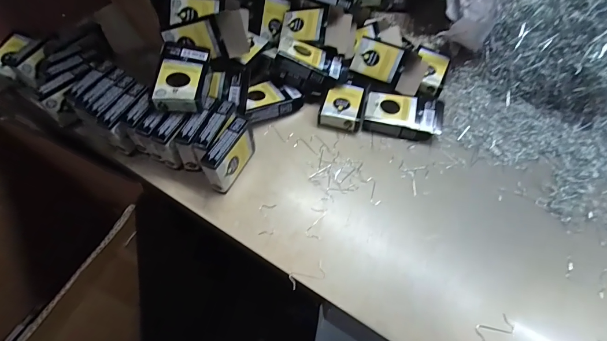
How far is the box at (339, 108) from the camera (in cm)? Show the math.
Edges: (347, 83), (337, 129)
Physical size ≈ 6.2 cm
Apparent size = √((347 - 337)² + (129 - 83)²) = 47 px
Focal length ≈ 330 px
Depth = focal length · physical size / apparent size = 330 · 6.2 / 47 = 43.5 cm
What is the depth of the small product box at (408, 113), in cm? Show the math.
Edges: (364, 111), (443, 121)
Physical size ≈ 10.6 cm
Apparent size = √((443 - 364)² + (121 - 111)²) = 80 px
Depth = focal length · physical size / apparent size = 330 · 10.6 / 80 = 43.7 cm
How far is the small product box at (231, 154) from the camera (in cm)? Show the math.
Edges: (250, 123), (209, 182)
Physical size ≈ 8.1 cm
Apparent size = √((250 - 209)² + (182 - 123)²) = 72 px
Depth = focal length · physical size / apparent size = 330 · 8.1 / 72 = 37.1 cm
